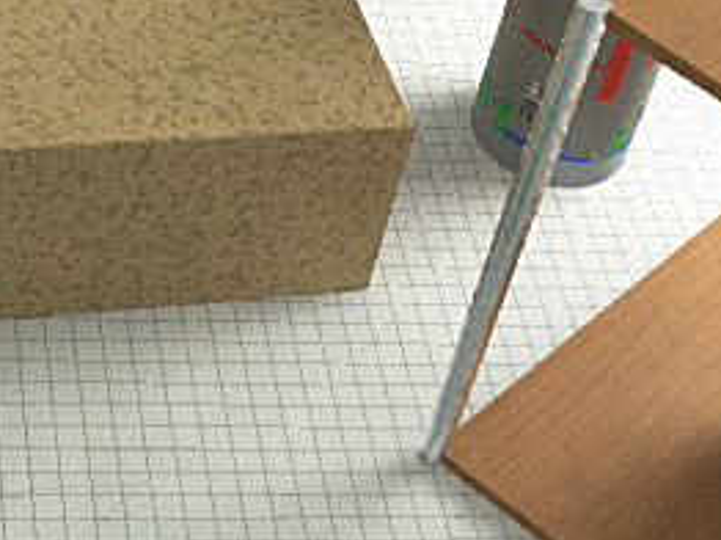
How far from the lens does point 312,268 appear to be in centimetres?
81.4

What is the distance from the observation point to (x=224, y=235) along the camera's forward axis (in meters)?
0.786

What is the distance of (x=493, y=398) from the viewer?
80.8 centimetres

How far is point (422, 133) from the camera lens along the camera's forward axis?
0.908m

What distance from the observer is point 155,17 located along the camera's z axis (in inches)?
31.04

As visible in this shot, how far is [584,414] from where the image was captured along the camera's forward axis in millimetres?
804

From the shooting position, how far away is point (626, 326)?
84.2 centimetres
